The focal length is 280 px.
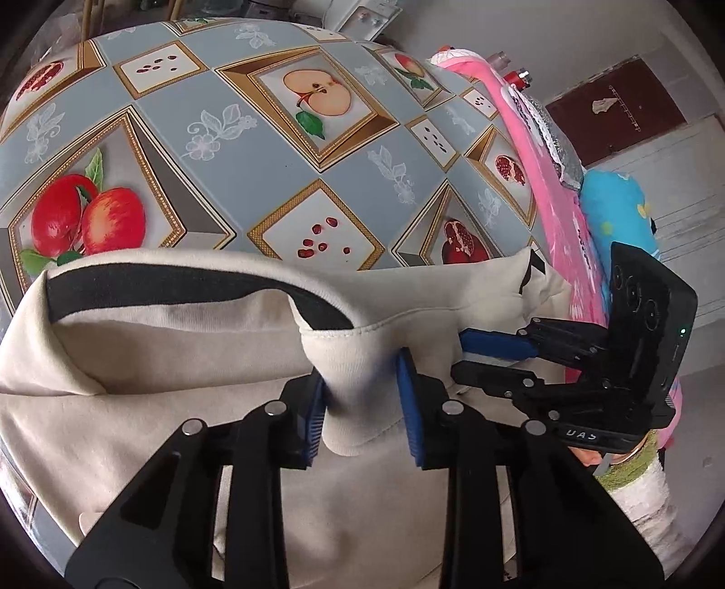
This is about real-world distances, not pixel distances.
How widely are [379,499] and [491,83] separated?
68.9 cm

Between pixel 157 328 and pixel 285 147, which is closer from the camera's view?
pixel 157 328

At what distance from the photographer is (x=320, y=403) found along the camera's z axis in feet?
0.304

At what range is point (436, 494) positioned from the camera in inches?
5.95

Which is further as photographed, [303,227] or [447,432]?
[303,227]

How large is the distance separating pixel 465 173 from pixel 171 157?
301 millimetres

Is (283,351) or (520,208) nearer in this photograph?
(283,351)

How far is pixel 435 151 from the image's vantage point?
0.275 metres

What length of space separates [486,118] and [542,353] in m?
0.383

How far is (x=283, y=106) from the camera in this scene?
17.6 cm

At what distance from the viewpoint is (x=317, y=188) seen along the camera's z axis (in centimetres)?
17.6

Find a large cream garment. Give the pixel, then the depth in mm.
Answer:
(181, 345), 103 mm

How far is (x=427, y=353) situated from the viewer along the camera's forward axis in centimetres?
14.8

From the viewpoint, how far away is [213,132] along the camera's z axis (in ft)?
0.461

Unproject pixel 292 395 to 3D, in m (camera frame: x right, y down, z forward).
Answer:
(-0.025, 0.036, 0.087)

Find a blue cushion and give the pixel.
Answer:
(620,213)

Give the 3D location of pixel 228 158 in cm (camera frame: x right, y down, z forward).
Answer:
(-8.4, -8.0, 14.4)

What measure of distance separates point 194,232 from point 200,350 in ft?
0.203

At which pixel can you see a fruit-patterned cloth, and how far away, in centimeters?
[272, 150], 16.3 centimeters

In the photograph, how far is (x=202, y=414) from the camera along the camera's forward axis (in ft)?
0.305
